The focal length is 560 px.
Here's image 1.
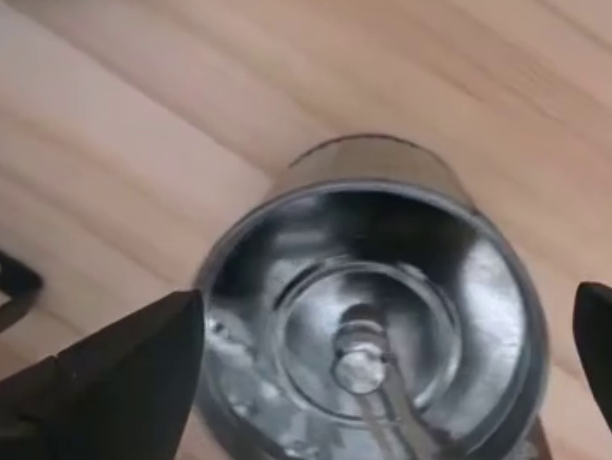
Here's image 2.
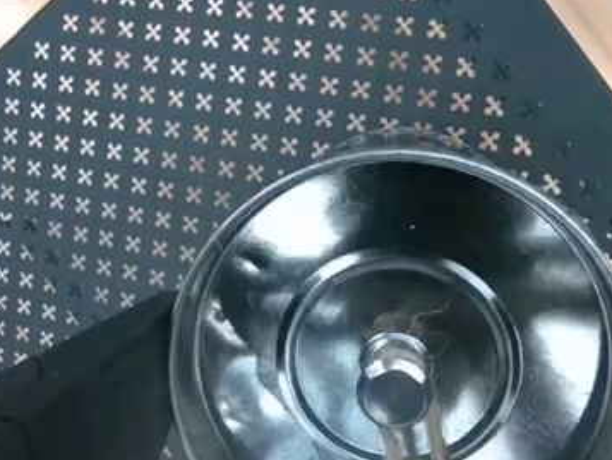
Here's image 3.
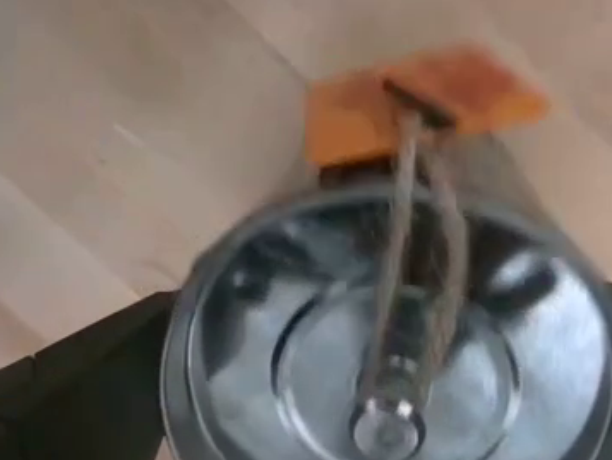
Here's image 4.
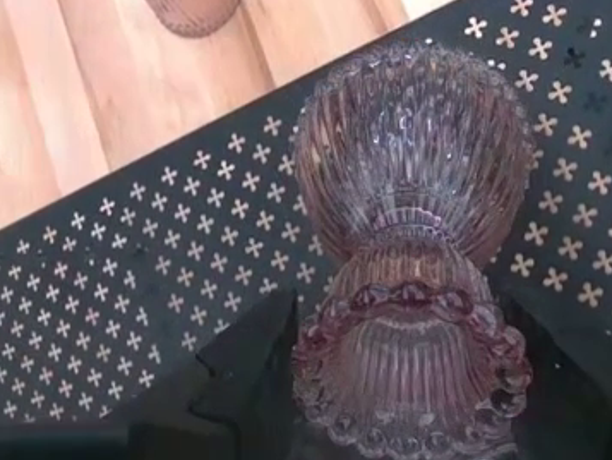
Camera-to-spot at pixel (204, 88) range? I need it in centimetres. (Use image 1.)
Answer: 19.5
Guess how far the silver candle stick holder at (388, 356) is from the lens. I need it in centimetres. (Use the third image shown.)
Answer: 8.9
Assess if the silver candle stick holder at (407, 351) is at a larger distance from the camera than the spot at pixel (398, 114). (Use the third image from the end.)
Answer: No
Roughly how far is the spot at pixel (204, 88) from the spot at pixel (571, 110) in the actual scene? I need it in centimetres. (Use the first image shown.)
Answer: 12.7
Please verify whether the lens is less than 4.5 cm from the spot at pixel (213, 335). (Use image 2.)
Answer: No
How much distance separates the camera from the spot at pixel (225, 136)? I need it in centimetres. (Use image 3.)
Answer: 17.0
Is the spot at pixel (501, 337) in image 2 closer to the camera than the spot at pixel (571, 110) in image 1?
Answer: Yes
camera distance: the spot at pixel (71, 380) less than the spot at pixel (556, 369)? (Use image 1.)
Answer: Yes
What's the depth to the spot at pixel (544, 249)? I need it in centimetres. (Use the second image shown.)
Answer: 8.9
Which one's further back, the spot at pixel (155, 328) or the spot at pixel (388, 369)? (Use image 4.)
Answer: spot at pixel (155, 328)
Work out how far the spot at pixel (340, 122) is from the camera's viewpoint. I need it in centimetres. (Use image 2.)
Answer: 19.2
